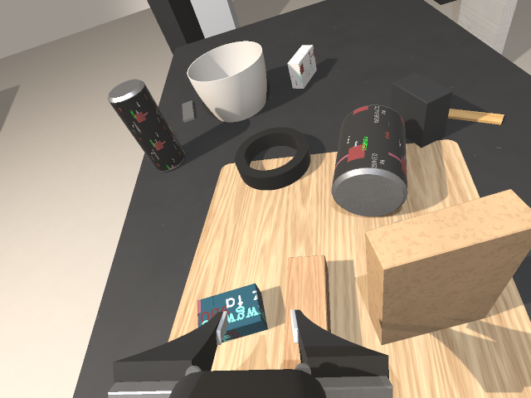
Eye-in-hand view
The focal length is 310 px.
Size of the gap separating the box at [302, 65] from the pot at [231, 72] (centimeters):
4 centimeters
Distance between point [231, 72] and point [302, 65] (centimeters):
14 centimeters
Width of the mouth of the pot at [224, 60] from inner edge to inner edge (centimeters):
13 centimeters
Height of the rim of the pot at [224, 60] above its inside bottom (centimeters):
8 centimeters
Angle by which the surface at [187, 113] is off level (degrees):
1 degree
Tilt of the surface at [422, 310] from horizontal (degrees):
90 degrees
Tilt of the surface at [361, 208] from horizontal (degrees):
90 degrees
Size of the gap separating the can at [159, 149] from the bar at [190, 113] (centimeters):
8 centimeters
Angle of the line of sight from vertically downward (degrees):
44 degrees
